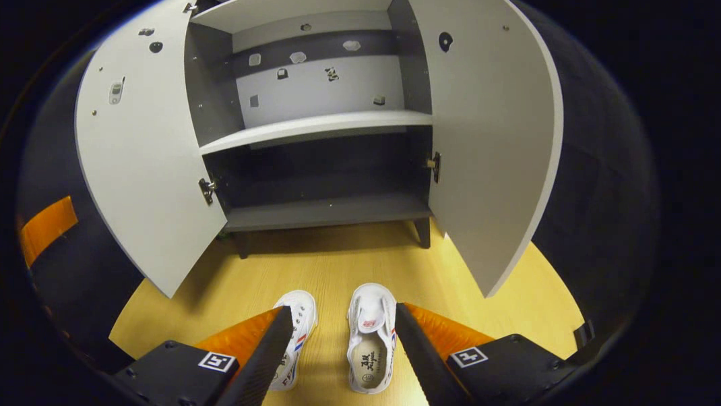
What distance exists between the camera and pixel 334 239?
0.54 m

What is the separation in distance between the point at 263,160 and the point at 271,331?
0.65 metres

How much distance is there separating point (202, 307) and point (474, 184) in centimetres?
56.4

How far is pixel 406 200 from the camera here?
1.516 ft

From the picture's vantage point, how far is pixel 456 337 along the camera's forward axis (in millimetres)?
84

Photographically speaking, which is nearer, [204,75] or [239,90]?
[204,75]

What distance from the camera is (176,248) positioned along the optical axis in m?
0.24

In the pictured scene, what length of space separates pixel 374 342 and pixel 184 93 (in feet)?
1.98

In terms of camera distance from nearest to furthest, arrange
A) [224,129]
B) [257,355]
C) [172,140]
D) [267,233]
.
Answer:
1. [257,355]
2. [172,140]
3. [224,129]
4. [267,233]

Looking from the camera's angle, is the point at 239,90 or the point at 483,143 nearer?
the point at 483,143

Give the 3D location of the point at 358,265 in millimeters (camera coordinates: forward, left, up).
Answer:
(456, 2, -156)

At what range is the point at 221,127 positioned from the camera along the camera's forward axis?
1.406 ft

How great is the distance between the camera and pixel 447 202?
1.099 feet

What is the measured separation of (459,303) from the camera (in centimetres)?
34.1

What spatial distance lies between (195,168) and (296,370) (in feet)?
1.47

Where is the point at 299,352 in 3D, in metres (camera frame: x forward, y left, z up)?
(0.249, 0.088, -0.266)

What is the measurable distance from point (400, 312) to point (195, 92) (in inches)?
22.08

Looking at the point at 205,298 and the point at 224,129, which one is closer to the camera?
the point at 205,298

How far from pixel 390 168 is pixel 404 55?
392 millimetres

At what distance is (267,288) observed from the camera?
1.274 ft

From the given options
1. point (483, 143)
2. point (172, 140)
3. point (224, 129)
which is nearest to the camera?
point (483, 143)

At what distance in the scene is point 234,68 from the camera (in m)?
0.45

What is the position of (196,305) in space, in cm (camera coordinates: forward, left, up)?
(31.4, 35.5, -25.6)
